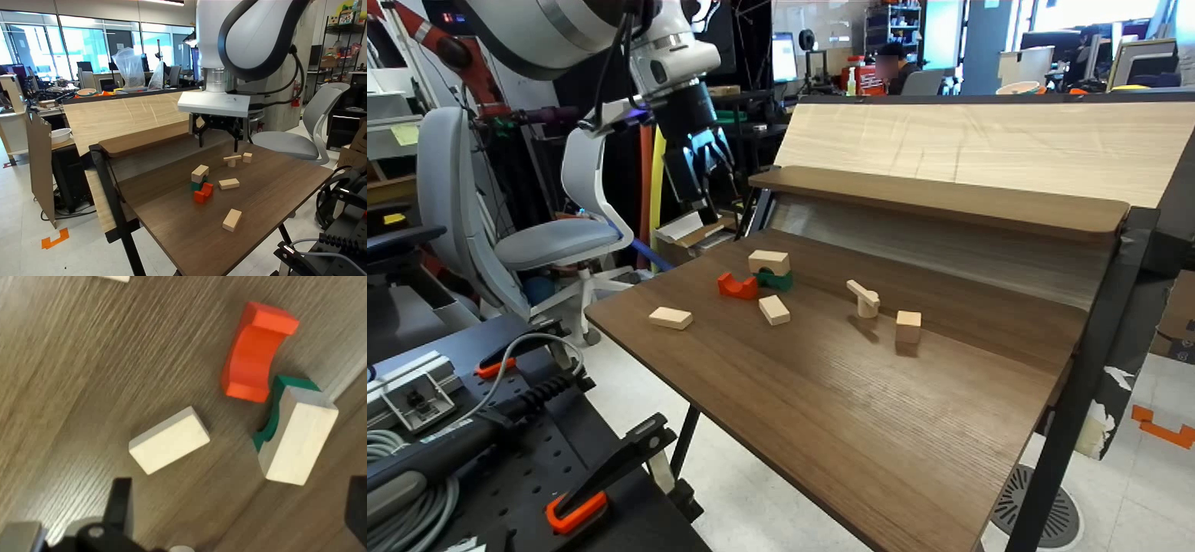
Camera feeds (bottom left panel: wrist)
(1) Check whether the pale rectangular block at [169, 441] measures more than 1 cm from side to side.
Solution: yes
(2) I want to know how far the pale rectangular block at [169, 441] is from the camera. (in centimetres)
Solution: 31.2 cm
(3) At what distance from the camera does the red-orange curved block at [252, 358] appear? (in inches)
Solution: 11.2 in
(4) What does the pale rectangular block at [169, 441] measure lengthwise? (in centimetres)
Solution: 6.2 cm
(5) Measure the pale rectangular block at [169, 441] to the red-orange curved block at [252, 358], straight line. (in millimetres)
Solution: 88 mm
